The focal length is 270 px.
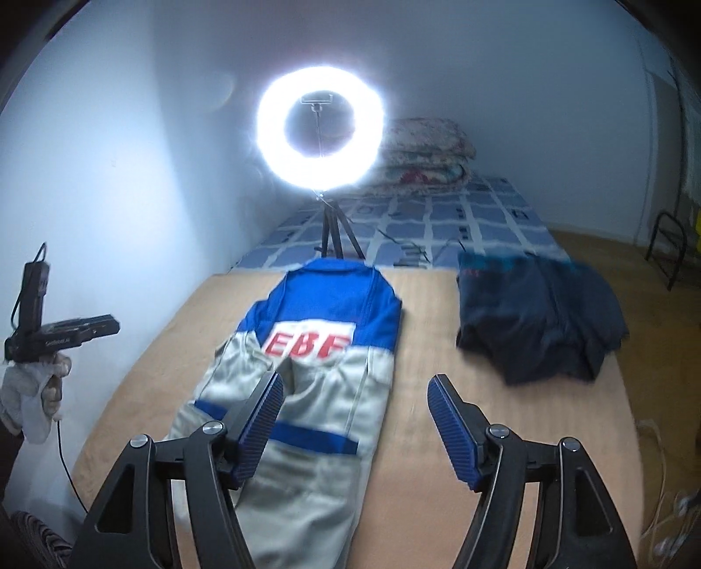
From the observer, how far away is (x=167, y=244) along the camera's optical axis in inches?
23.47

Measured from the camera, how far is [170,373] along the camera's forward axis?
1.446ft

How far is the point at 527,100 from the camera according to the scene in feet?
3.063

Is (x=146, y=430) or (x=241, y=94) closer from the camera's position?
(x=146, y=430)

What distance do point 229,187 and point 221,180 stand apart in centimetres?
4.2

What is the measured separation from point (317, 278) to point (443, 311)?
28.2 centimetres

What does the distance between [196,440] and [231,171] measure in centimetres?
90.9

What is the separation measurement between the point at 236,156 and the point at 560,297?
95.8cm

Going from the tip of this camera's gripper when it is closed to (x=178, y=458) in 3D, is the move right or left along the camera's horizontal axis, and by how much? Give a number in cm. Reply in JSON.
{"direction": "left", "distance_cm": 5.2}

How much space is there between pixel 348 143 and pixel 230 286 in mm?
456

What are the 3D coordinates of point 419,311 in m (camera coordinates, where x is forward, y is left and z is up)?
(0.458, -0.120, -0.021)

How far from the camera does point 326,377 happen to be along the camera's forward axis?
0.367 m

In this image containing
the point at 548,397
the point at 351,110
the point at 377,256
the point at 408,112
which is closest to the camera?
the point at 548,397

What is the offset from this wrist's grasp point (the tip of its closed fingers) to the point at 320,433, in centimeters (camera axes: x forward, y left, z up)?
(15.6, 3.5, -11.8)

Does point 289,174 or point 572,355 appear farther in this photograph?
point 289,174

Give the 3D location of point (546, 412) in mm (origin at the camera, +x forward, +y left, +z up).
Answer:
(255, -249, -143)

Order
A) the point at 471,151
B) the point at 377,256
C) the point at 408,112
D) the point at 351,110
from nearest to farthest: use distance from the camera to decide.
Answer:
the point at 351,110 < the point at 377,256 < the point at 471,151 < the point at 408,112

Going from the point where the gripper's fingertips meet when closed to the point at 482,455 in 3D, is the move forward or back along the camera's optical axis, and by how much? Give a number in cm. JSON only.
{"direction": "back", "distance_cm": 6.6}

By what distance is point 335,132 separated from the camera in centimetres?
54.6

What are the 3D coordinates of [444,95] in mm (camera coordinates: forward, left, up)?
(1068, -504, 1084)

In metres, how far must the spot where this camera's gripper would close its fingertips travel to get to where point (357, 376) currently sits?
0.241

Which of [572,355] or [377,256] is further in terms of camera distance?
[377,256]

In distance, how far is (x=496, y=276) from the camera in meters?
0.380

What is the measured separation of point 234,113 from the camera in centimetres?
69.6

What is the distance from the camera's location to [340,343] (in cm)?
42.8

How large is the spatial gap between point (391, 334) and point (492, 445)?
1.146ft

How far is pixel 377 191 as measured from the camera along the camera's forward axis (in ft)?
3.504
